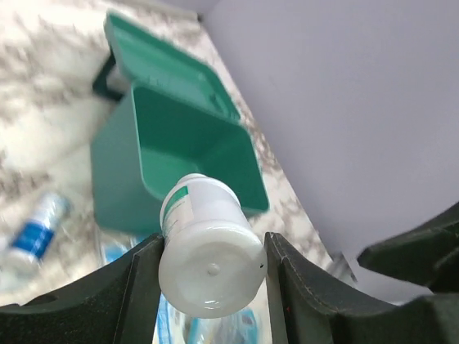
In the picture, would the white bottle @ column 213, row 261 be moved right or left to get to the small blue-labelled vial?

left

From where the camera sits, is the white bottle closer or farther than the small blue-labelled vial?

closer

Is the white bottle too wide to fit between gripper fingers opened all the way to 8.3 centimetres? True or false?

False

